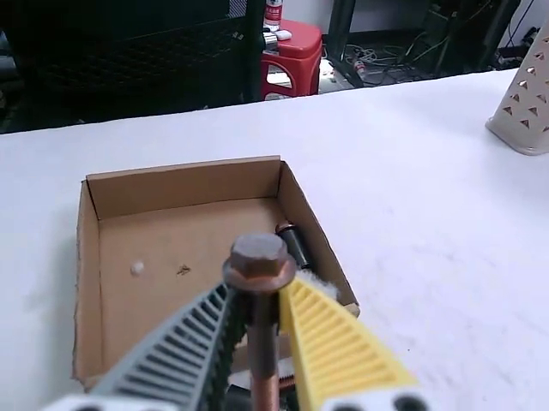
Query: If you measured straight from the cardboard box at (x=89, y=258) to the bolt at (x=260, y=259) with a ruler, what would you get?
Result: 19.2 cm.
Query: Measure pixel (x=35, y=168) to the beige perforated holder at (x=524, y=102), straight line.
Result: 53.1 cm.
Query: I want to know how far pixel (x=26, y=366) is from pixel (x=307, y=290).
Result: 21.1 cm.
